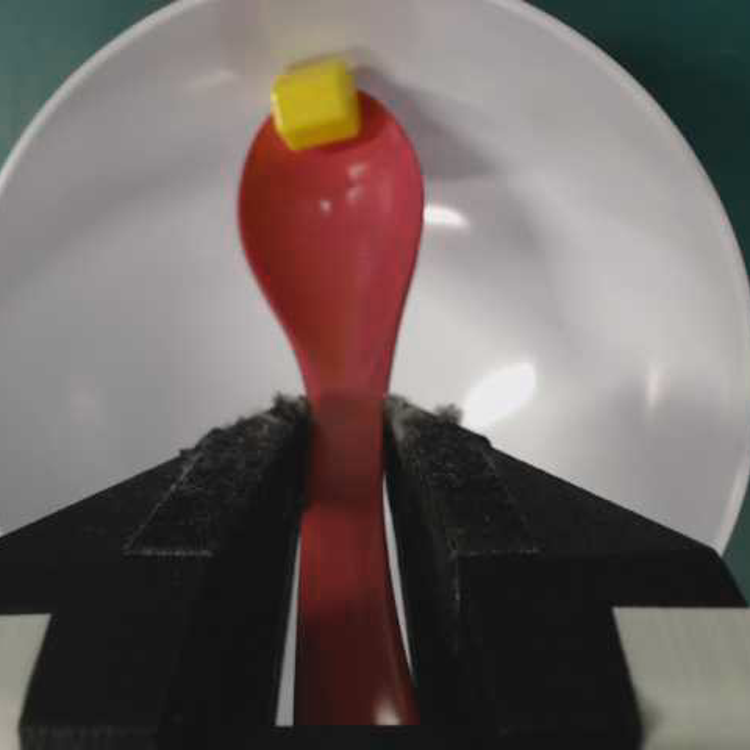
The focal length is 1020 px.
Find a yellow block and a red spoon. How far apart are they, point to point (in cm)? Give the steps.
Yellow block: at (316, 110), depth ≈ 18.2 cm
Red spoon: at (330, 214), depth ≈ 18.2 cm
Gap in the image plane ≈ 1.9 cm
Depth gap = 18.2 - 18.2 = 0.0 cm
Distance = √(gap in the image plane² + depth gap²) = √(1.9² + 0.0²) = 1.9 cm
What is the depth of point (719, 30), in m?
0.236
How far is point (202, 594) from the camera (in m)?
0.081
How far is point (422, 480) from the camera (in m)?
0.110
